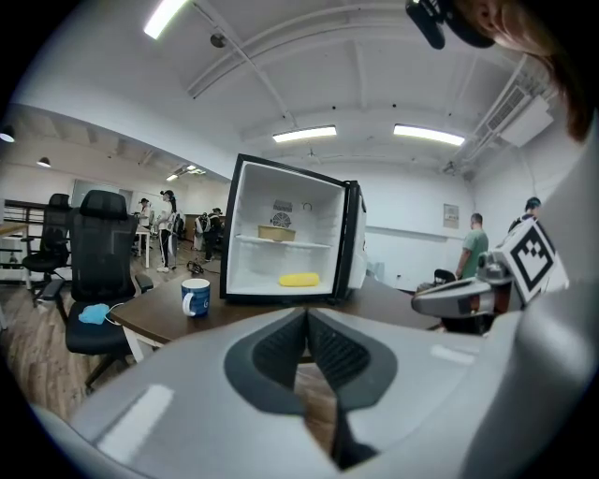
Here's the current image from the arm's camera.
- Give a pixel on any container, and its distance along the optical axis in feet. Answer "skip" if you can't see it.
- 276,232, 1.6 feet
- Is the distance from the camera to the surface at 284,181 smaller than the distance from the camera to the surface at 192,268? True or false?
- True.
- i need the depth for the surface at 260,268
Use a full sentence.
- The camera is separated from the surface at 260,268 by 2.1 feet.
